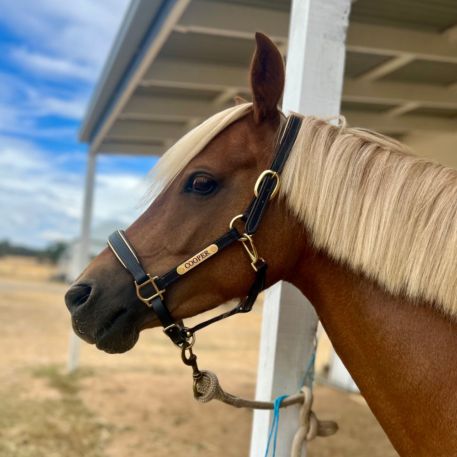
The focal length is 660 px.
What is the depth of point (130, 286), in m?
1.280
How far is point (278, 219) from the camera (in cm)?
127.7
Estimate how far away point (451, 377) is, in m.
1.148
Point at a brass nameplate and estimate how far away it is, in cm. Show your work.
Location: (197, 259)
Edges: (178, 272), (216, 246)
Span in pixels = √((216 - 178)² + (272 - 246)²) = 46 px
Real span ≈ 9.0 cm
Distance = focal length · real span / span in pixels = 660 · 9.0 / 46 = 129.1 cm
